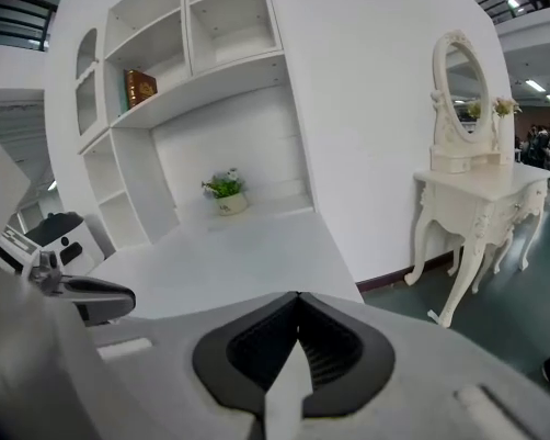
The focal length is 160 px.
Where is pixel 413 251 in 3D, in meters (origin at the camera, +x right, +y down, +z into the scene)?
(0.916, 0.228, 0.868)

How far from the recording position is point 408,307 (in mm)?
771

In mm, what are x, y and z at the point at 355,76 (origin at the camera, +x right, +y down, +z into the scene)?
(338, -646, 532)

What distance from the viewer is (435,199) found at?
1.925ft

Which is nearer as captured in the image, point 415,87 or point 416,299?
point 415,87

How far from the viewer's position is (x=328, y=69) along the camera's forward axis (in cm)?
53.6

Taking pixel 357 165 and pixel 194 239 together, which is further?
pixel 357 165

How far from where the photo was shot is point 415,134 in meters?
0.598

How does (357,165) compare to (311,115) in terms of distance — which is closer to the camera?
(311,115)

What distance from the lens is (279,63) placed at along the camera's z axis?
404 mm

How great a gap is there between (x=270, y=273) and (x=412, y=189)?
0.897 m

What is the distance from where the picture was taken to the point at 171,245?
0.596 m

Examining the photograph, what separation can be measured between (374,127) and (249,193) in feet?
2.192

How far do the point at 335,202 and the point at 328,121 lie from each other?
387 mm

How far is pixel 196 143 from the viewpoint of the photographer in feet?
2.318

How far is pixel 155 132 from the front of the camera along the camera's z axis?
69.3 cm

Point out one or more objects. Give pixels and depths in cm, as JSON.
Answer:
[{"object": "pot", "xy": [226, 194], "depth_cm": 66.7}]

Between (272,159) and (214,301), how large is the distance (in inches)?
23.65
